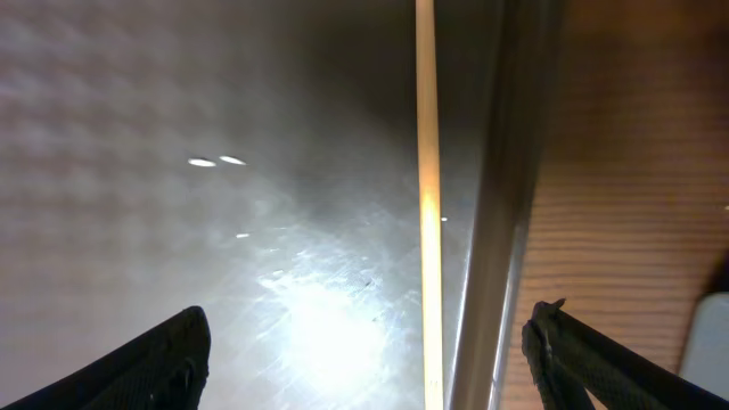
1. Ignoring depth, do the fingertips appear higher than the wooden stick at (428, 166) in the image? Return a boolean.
false
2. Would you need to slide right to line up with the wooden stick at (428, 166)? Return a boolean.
true
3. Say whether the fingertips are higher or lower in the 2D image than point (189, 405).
higher
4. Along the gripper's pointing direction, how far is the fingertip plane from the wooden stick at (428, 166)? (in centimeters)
5.6
